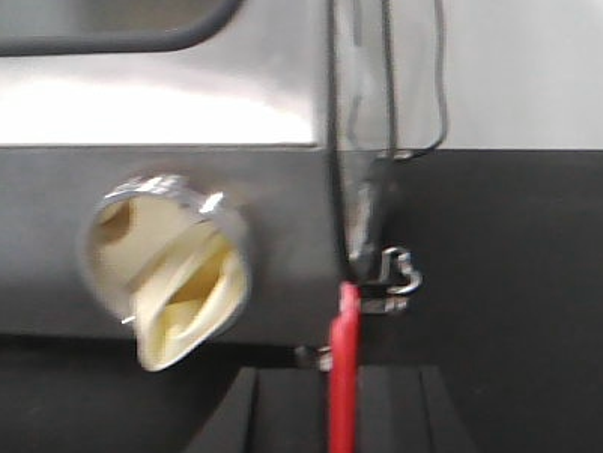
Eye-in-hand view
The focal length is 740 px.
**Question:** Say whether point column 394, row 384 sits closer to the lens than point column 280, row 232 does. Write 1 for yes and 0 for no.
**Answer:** 1

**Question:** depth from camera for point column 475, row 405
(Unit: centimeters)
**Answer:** around 62.7 cm

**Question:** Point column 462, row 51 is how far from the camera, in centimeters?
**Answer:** around 106.8 cm

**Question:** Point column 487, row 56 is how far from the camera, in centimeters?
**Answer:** around 106.0 cm

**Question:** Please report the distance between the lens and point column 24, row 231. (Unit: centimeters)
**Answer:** around 67.8 cm

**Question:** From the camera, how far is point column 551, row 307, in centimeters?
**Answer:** around 73.8 cm

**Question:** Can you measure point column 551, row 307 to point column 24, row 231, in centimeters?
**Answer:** around 50.7 cm

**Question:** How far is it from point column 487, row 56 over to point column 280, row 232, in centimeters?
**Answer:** around 58.0 cm

